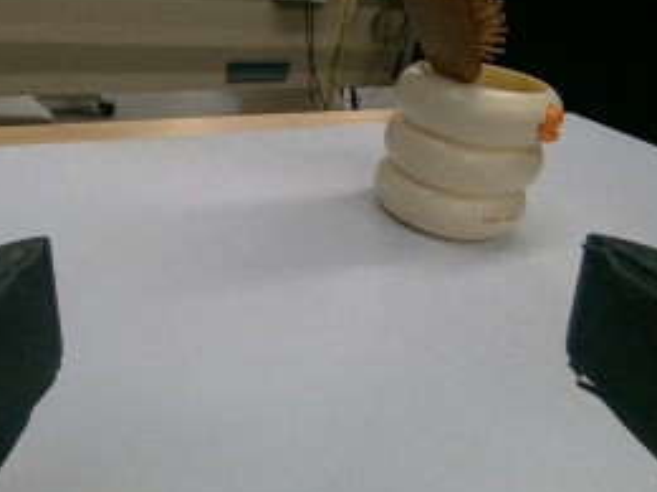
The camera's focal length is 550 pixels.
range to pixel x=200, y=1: 141.2 centimetres
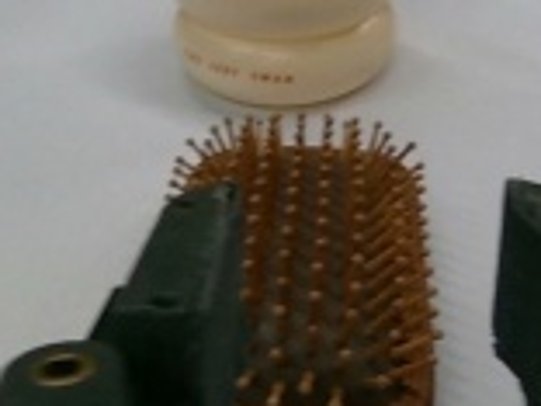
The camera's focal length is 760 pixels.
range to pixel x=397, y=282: 21.7 centimetres
